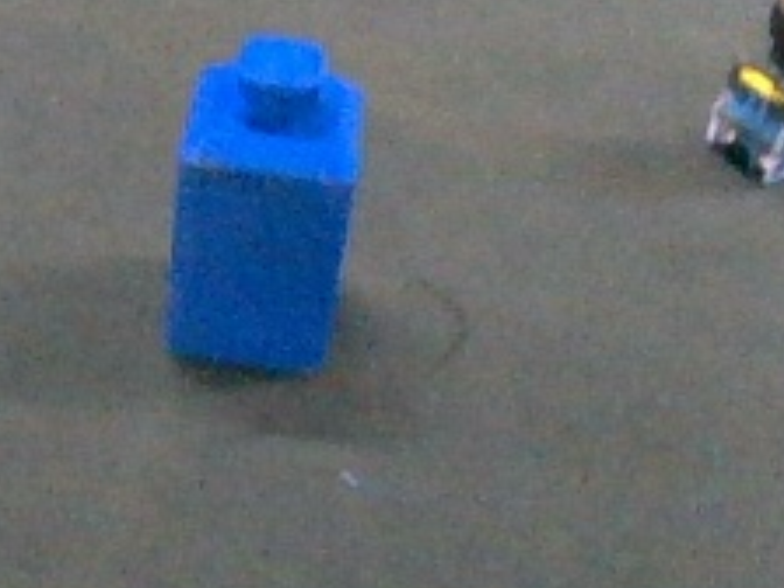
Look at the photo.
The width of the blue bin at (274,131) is 4 cm.
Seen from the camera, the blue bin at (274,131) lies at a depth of 37 cm.
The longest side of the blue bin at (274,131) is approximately 9 cm.
